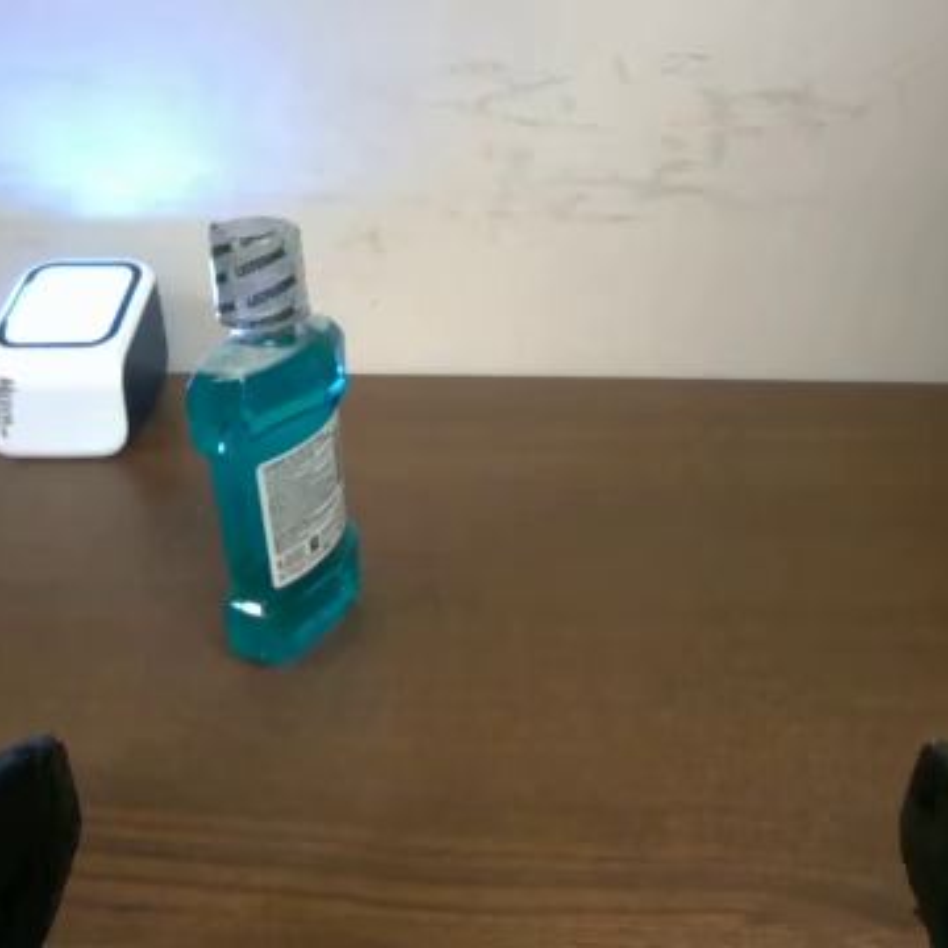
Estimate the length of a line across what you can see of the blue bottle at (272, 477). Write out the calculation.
Actual size ≈ 17.9 cm
Endpoints: (254, 218), (286, 662)
Size in the image = √((286 − 254)² + (662 − 218)²) = 445 px
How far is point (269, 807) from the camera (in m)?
0.297
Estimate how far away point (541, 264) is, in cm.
59.2
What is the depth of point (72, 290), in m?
0.544
